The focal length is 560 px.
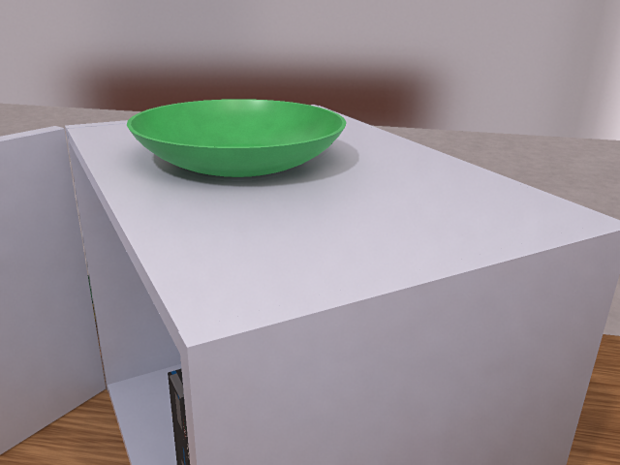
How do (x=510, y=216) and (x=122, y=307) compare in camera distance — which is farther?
(x=122, y=307)

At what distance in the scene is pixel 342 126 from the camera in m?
0.412

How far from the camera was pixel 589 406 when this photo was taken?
0.652m

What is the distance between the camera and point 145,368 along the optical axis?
0.667 meters

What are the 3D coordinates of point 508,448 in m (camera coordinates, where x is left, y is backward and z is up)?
(-0.129, -0.362, -0.140)

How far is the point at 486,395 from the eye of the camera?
0.327 meters

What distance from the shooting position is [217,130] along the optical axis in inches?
19.05

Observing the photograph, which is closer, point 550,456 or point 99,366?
point 550,456

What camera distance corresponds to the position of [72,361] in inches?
23.91

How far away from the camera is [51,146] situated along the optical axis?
1.724 ft

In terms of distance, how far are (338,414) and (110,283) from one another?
0.408 m

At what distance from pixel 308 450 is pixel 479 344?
0.109 meters

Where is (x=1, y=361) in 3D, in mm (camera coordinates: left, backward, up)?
(299, -538, -125)

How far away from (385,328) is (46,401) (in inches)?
18.74

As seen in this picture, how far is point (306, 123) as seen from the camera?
1.558 feet

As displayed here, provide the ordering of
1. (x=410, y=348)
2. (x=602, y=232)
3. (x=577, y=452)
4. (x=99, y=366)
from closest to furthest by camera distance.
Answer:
1. (x=410, y=348)
2. (x=602, y=232)
3. (x=577, y=452)
4. (x=99, y=366)

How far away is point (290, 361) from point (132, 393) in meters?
0.458

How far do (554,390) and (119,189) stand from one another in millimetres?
318

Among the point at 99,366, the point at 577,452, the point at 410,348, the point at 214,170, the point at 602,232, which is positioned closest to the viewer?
the point at 410,348

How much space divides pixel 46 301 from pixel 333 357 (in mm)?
414

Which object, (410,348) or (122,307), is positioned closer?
(410,348)

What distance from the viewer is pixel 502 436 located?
0.353m

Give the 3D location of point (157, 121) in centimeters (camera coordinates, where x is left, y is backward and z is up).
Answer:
(12.4, -45.2, 9.0)
